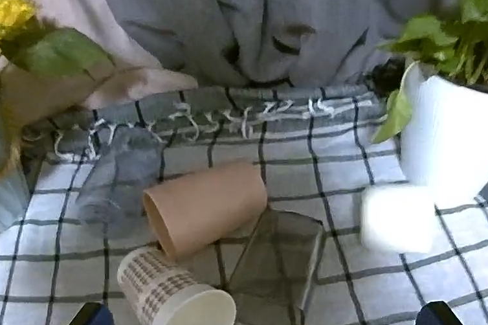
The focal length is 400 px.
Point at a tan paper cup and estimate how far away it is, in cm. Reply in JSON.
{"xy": [207, 208], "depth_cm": 36.1}
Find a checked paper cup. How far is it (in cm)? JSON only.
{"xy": [175, 308], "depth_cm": 27.4}
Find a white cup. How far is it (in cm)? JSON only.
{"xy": [397, 227], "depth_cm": 34.7}
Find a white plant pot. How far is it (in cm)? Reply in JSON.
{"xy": [465, 133], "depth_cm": 34.0}
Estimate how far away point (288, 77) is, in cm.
52.2
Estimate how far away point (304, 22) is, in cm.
41.6
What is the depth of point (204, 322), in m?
0.294
